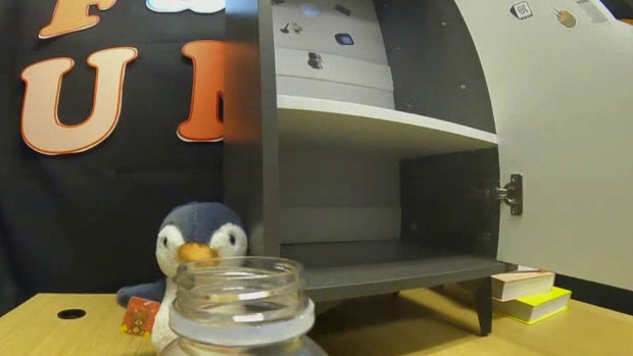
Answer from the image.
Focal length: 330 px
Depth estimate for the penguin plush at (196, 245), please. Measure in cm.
Its depth is about 29.8cm.
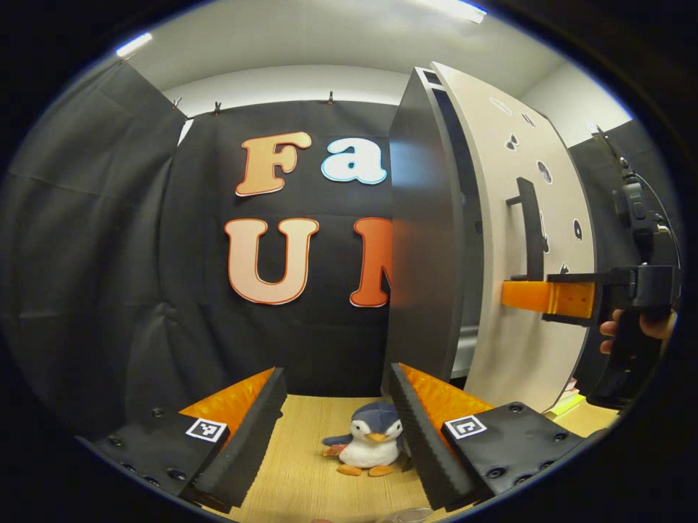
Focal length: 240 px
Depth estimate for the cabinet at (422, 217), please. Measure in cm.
Its depth is about 39.2cm.
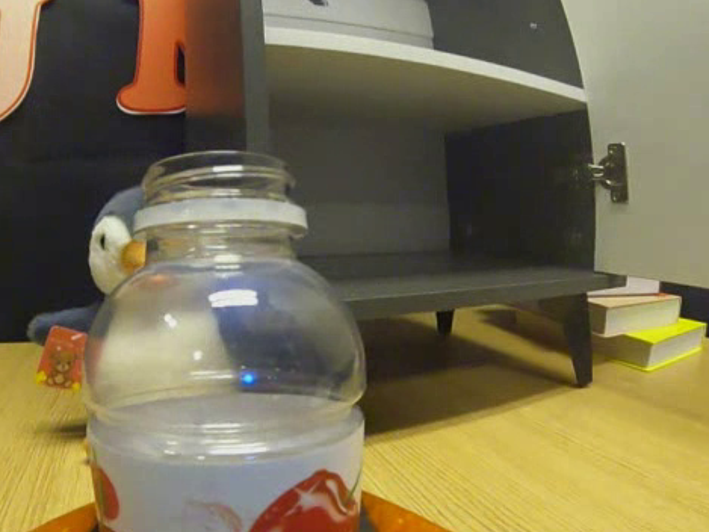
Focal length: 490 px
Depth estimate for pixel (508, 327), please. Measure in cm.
Its depth is about 73.6cm.
